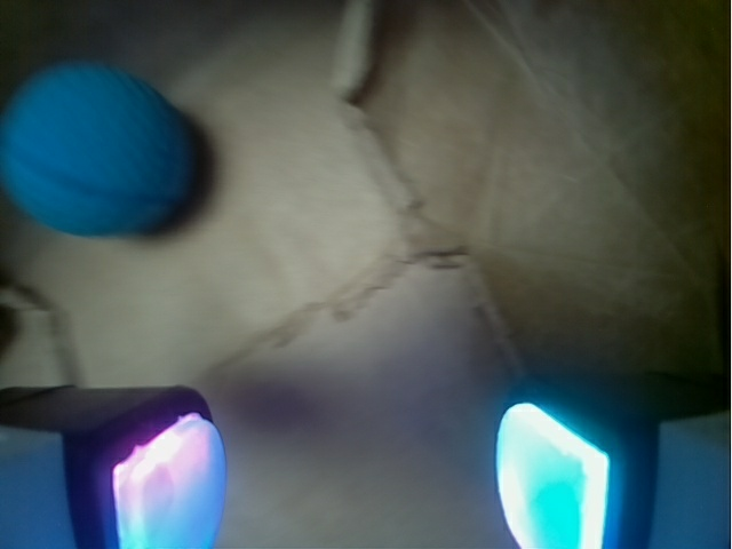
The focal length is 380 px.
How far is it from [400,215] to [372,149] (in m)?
0.018

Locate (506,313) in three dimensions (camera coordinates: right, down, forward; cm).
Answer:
(3.9, 0.8, 9.2)

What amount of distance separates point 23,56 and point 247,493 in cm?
12.9

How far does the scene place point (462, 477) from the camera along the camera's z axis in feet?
0.303

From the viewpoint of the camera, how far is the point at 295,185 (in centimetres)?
10.0

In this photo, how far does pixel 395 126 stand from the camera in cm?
9.1

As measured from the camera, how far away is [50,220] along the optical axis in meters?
0.077

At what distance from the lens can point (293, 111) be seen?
102 mm

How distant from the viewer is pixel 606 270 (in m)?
0.092

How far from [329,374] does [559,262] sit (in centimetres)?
6.4

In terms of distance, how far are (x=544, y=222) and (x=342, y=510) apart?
0.090 metres

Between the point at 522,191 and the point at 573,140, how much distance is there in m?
0.020

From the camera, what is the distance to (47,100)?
0.234ft

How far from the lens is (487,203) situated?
0.094 m

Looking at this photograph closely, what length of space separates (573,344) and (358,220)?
2.44 inches

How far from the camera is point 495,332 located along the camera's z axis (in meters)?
0.093

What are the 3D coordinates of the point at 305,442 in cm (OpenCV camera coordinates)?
(-1.1, 4.2, 9.6)

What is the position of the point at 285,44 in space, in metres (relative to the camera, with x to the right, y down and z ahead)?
(-0.017, -0.066, 0.102)
